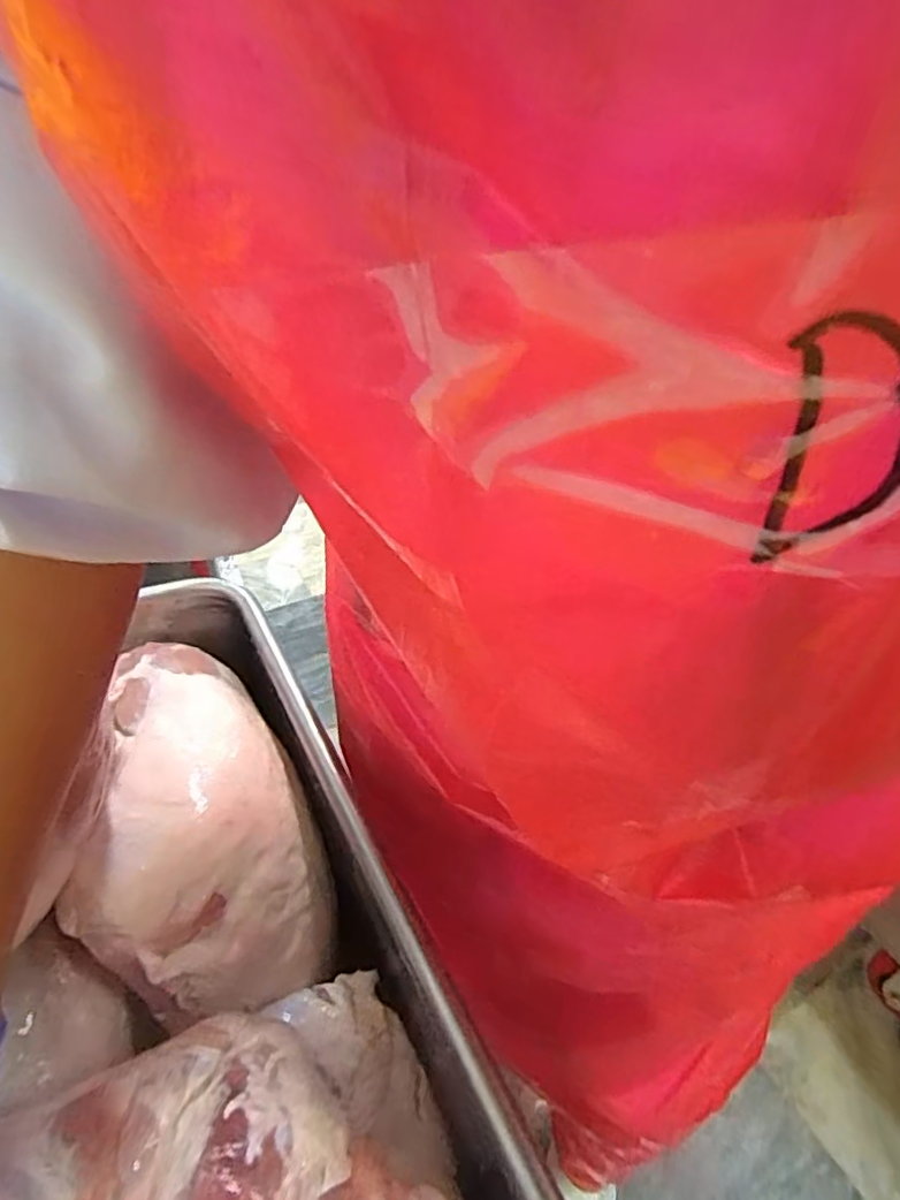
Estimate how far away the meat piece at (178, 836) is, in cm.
53.1
